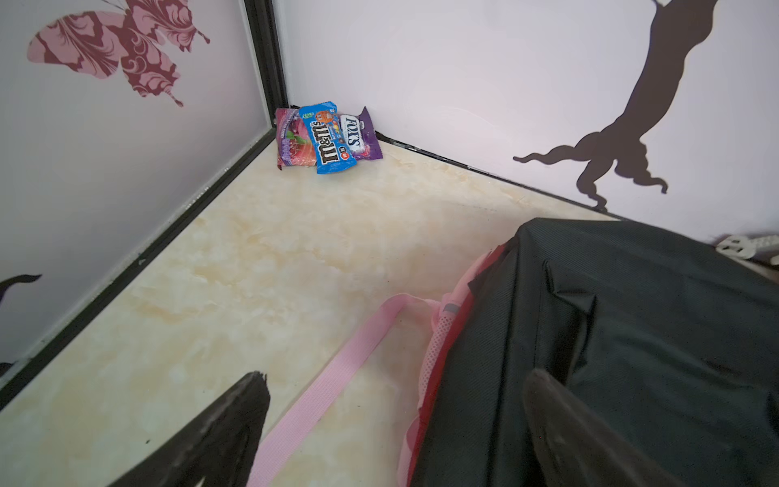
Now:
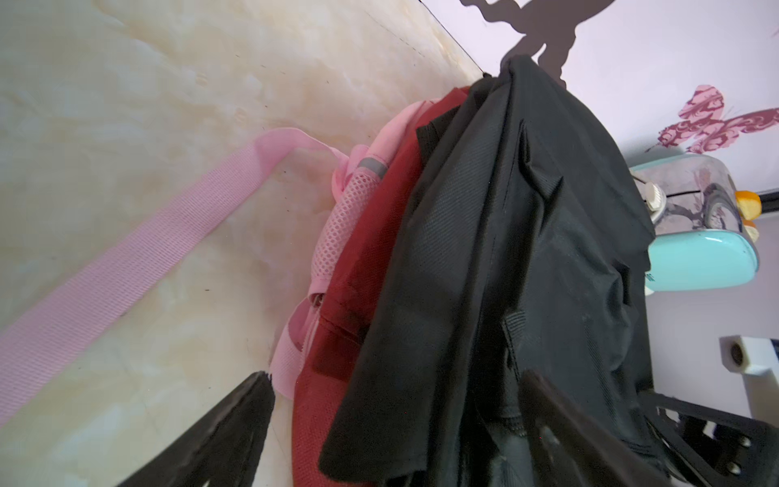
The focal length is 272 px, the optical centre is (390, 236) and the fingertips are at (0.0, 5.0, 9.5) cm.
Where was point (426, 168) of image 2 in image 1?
[472, 310]
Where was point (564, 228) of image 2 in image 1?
[619, 337]
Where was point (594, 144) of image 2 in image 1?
[656, 249]
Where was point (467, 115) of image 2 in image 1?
[495, 270]
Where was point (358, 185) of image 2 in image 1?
[443, 324]
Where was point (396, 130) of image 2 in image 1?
[468, 279]
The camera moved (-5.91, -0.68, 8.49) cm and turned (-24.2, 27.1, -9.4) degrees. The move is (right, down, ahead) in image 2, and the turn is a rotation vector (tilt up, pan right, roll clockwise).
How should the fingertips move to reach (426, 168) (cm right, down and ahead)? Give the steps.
In image 1: (472, 310)
Lens distortion: small
With the camera's turn undone = (472, 310) rotated by (24.2, -27.1, 9.4) degrees = (336, 192)
Parallax in x = 336 − 426 = -90 px
Pixels from centre = 336 − 390 = -54 px
Depth = (focal length × move right − pixels from centre × move ahead) / parallax = (272 × (-5.91) − (-54) × 8.49) / (-90) = (-1607.52 − (-458.46)) / (-90) = -1149.06 / (-90) = 12.8 cm
Right of the camera ≈ 1.7 cm
Down from the camera ≈ -3.0 cm
From the fingertips = (right, down, depth) − fingertips = (1.7, -3.0, 12.8) − (0.0, 5.0, 9.5) = (1.7, -8.0, 3.3) cm
Would closing now pinch that exact spot? no
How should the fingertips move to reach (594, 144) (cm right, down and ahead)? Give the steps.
In image 1: (656, 249)
Lens distortion: small
With the camera's turn undone = (656, 249) rotated by (24.2, -27.1, 9.4) degrees = (483, 166)
Parallax in x = 483 − 594 = -111 px
Pixels from centre = 483 − 390 = 93 px
Depth = (focal length × move right − pixels from centre × move ahead) / parallax = (272 × (-5.91) − 93 × 8.49) / (-111) = (-1607.52 − 789.57) / (-111) = -2397.09 / (-111) = 21.6 cm
Right of the camera ≈ 16.2 cm
Down from the camera ≈ -6.8 cm
From the fingertips = (right, down, depth) − fingertips = (16.2, -6.8, 21.6) − (0.0, 5.0, 9.5) = (16.2, -11.8, 12.1) cm
Would closing now pinch that exact spot? no
